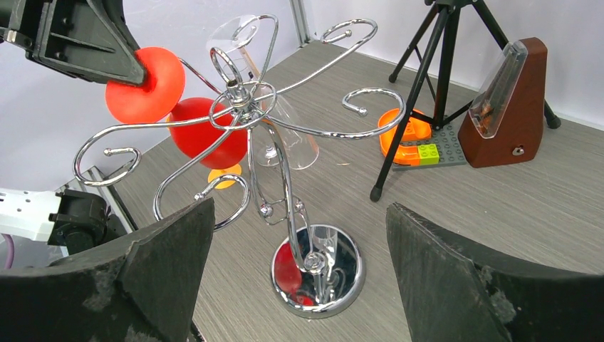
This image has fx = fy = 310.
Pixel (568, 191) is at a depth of 0.479 meters.
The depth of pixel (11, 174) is 0.671 meters.
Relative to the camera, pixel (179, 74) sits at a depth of 0.265 meters.
